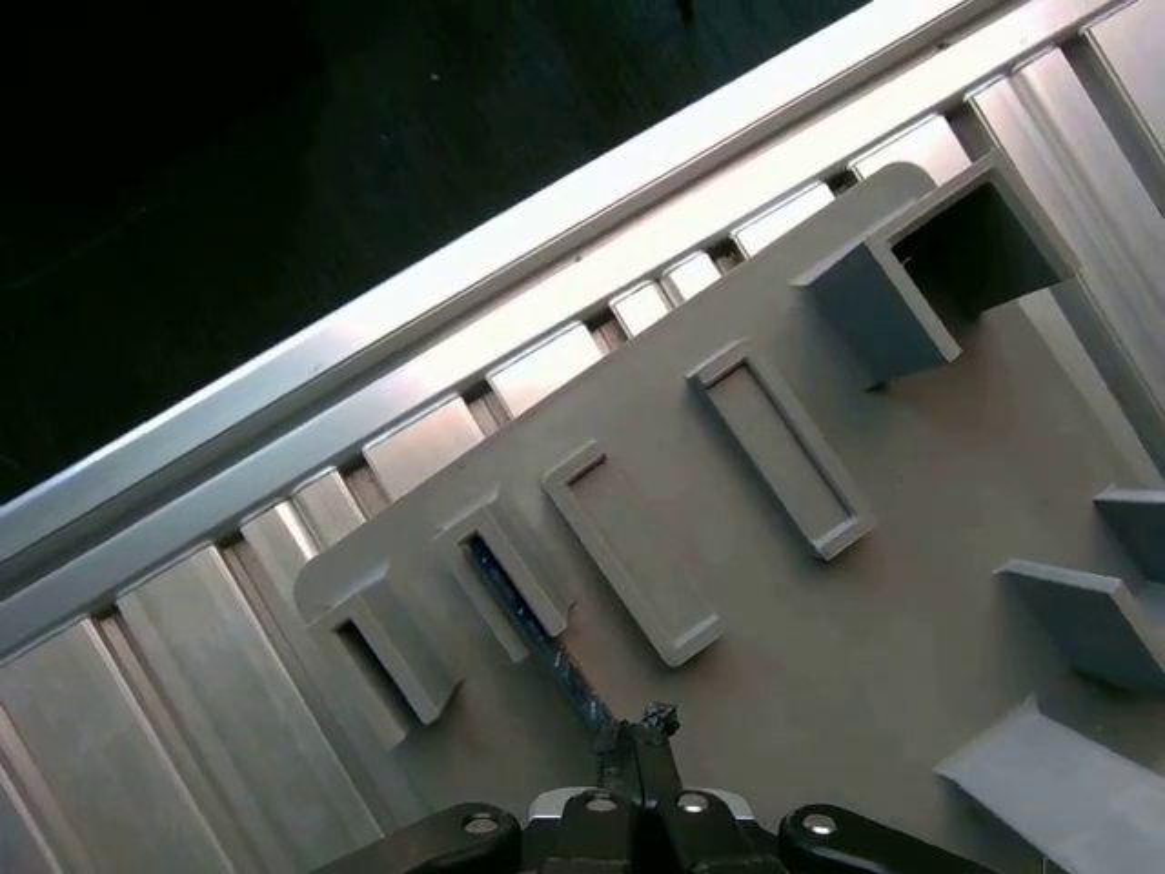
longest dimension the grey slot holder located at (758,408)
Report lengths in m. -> 0.059 m
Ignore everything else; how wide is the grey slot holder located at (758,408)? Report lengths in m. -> 0.018 m
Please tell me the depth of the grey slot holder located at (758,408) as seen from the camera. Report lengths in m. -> 0.184 m
